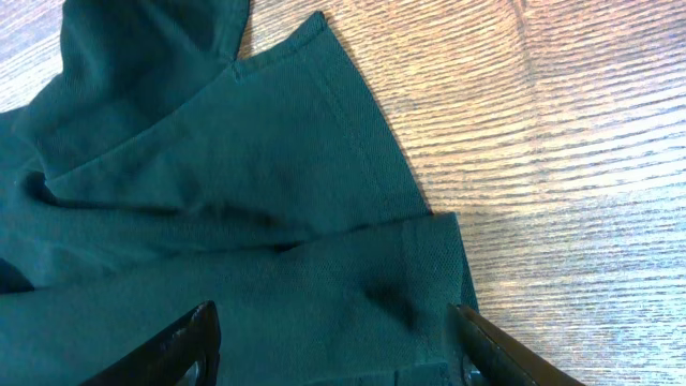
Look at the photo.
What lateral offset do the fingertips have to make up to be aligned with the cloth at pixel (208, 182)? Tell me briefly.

Roughly 6.5 centimetres to the left for the cloth.

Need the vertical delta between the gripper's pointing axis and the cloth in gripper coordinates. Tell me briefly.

About 0.4 centimetres up.

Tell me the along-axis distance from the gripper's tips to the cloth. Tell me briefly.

8.5 centimetres along the approach axis.

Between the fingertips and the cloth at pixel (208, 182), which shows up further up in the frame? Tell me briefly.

The cloth at pixel (208, 182) is further up in the frame.

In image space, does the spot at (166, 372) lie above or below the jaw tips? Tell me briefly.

The spot at (166, 372) appears below the jaw tips in the 2D image.

